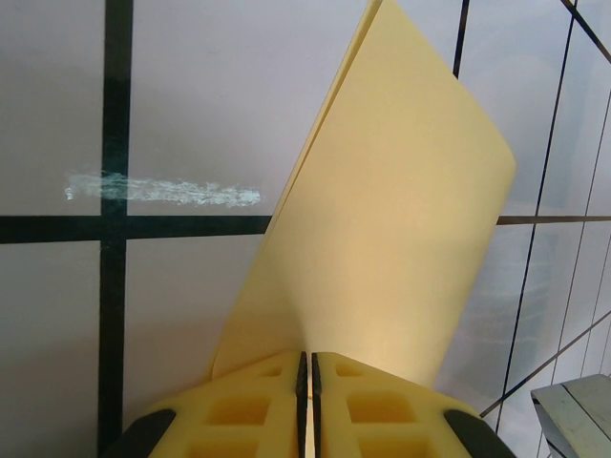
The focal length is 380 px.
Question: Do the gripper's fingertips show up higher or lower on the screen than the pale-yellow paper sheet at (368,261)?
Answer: Lower.

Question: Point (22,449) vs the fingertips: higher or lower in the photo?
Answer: Lower.

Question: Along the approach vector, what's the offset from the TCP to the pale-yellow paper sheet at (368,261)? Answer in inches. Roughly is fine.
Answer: 1 in.

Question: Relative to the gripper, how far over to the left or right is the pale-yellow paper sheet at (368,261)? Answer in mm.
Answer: Right 16 mm.

